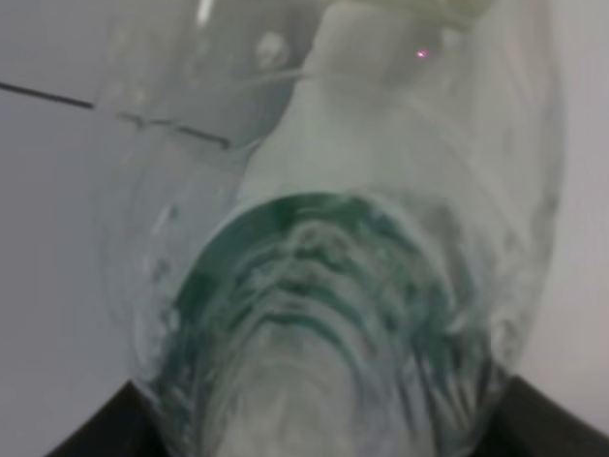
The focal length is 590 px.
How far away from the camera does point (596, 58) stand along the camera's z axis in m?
0.194

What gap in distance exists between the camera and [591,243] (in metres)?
0.187

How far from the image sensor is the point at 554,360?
18.8 centimetres

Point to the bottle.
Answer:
(335,286)

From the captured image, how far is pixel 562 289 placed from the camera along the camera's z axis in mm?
193

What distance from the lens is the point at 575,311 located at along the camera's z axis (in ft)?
0.608

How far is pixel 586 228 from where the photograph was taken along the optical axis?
190 millimetres
